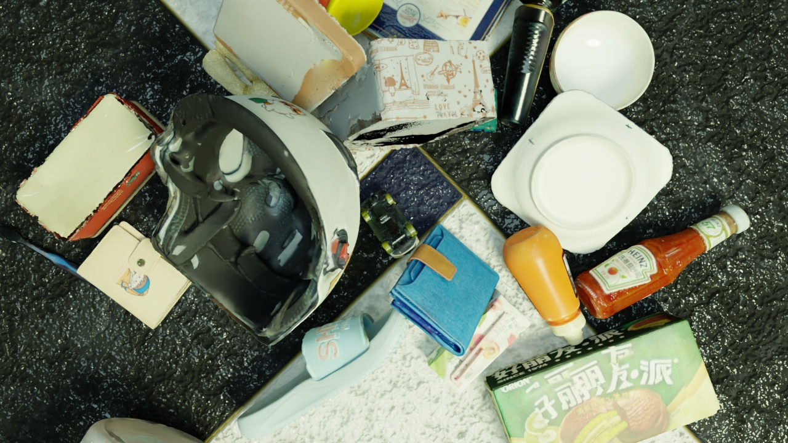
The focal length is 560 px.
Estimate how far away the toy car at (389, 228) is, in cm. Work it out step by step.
Edge pixels: (368, 197), (409, 253)
Actual size ~ 8.1 cm
Size in the image = sqrt((409 - 368)**2 + (253 - 197)**2) = 69 px
Distance = focal length * actual size / size in the image = 560 * 8.1 / 69 = 65.7 cm
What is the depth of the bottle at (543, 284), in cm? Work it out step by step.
Edge pixels: (521, 230), (577, 344)
Actual size ~ 15.0 cm
Size in the image = sqrt((577 - 521)**2 + (344 - 230)**2) = 127 px
Distance = focal length * actual size / size in the image = 560 * 15.0 / 127 = 66.1 cm
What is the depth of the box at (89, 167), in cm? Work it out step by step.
Edge pixels: (148, 112), (43, 228)
Actual size ~ 18.1 cm
Size in the image = sqrt((148 - 43)**2 + (228 - 112)**2) = 156 px
Distance = focal length * actual size / size in the image = 560 * 18.1 / 156 = 65.0 cm
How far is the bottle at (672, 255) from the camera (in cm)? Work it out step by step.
Edge pixels: (581, 301), (746, 213)
Actual size ~ 21.9 cm
Size in the image = sqrt((746 - 581)**2 + (301 - 213)**2) = 187 px
Distance = focal length * actual size / size in the image = 560 * 21.9 / 187 = 65.6 cm
